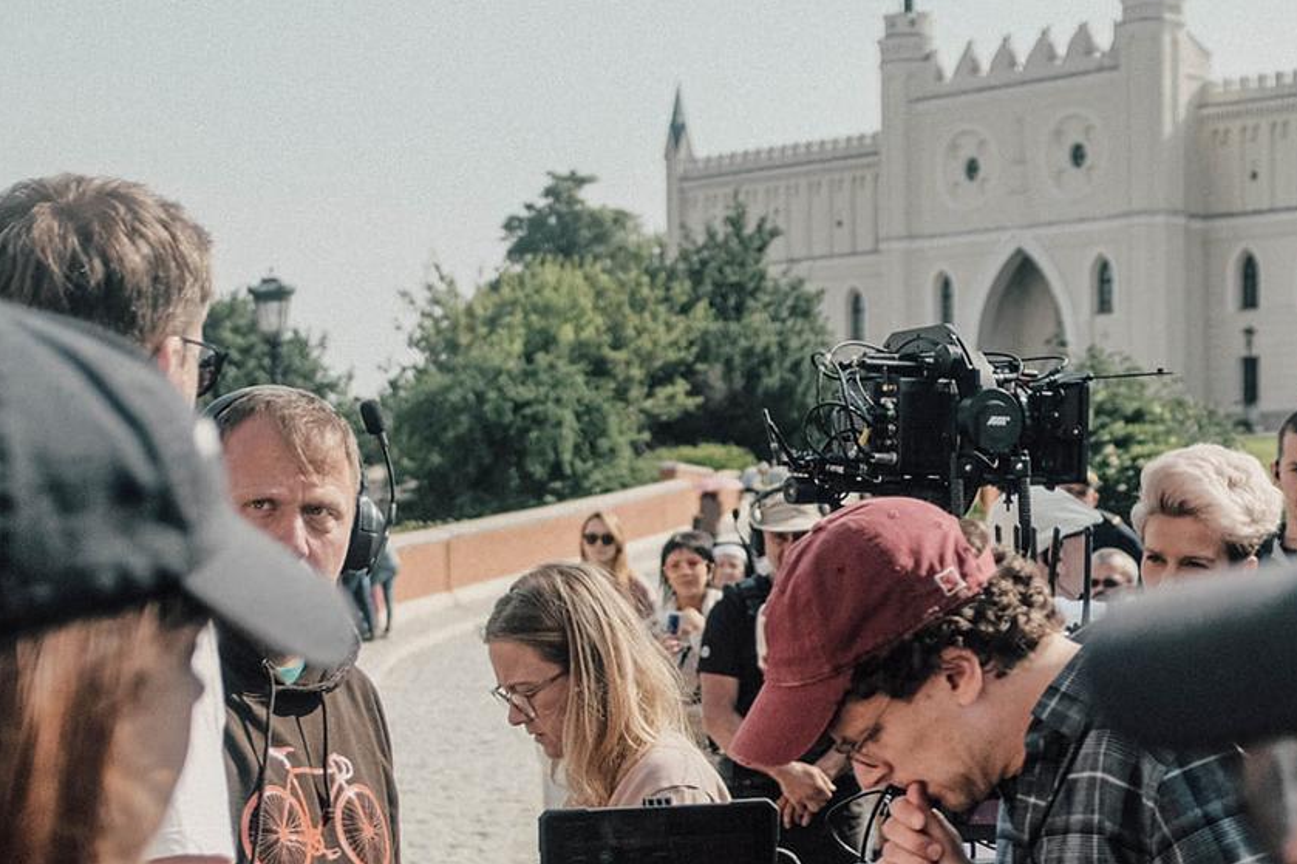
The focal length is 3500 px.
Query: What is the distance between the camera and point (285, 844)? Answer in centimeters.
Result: 230.5
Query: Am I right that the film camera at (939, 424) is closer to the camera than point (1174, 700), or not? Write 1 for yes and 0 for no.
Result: 0
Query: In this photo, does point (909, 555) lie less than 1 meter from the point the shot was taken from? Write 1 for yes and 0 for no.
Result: 0
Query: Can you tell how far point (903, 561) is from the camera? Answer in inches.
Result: 80.8
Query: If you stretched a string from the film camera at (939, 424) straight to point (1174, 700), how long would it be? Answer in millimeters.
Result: 3152
